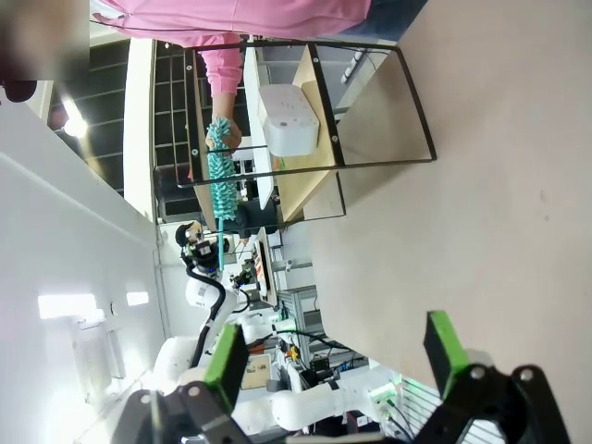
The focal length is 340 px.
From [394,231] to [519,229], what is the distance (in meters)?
0.30

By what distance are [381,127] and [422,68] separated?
164mm

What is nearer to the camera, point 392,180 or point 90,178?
point 392,180

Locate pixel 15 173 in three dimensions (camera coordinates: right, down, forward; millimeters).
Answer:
(-1985, -424, 1824)

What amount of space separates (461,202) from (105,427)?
3309 millimetres

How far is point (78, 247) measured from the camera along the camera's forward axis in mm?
2744

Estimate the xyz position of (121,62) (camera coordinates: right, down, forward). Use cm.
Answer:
(-289.1, -290.5, 476.3)

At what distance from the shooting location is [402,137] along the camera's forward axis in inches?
20.88

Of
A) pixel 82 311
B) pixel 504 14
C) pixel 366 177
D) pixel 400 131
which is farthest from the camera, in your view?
pixel 82 311

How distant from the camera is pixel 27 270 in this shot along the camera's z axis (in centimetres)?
188.5

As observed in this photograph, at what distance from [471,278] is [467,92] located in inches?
9.58

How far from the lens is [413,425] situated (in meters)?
0.80

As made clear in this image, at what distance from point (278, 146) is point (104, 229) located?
360.9 centimetres

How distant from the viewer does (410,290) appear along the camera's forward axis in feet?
1.88

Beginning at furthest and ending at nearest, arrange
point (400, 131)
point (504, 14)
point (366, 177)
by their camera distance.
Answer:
1. point (366, 177)
2. point (400, 131)
3. point (504, 14)

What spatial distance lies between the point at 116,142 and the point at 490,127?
5.45 metres

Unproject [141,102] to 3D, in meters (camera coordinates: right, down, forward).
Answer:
(-2.450, -2.131, 4.882)

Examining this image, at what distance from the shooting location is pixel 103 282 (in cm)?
319.2

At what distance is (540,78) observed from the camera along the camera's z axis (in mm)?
243

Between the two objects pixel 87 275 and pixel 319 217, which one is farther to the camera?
pixel 87 275

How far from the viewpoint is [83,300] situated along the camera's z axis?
270.3 centimetres

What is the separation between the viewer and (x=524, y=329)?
1.025 feet

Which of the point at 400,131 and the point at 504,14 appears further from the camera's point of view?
the point at 400,131
